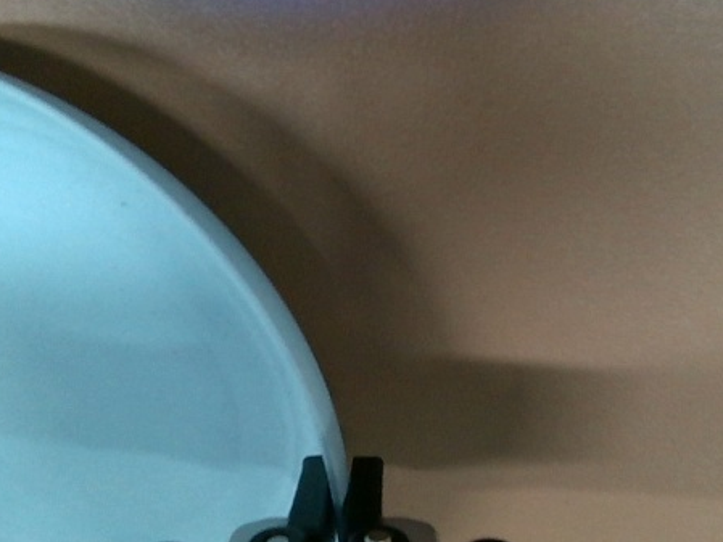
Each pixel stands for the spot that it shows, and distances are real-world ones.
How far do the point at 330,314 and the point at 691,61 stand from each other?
3.57 inches

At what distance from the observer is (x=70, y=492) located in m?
0.188

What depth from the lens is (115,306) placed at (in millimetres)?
150

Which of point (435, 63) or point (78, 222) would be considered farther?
point (78, 222)

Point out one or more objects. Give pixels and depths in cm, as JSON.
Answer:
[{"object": "blue plate", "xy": [42, 354], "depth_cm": 16.4}]

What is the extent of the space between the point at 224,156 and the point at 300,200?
18mm

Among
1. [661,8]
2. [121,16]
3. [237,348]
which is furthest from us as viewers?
[237,348]

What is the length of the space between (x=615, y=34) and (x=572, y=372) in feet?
0.242

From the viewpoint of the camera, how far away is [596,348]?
0.448 feet

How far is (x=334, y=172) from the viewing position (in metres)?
0.130

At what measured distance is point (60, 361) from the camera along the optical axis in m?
0.164

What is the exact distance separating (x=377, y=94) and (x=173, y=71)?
0.042m

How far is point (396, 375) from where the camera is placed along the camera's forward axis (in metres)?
0.153

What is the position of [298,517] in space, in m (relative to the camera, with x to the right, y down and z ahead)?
(-0.013, 0.051, 0.130)

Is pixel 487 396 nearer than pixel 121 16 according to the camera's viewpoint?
No

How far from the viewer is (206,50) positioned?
0.122m

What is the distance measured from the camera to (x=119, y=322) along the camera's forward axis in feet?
0.500

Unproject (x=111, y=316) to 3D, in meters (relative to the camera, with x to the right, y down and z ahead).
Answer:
(-0.060, 0.011, 0.152)
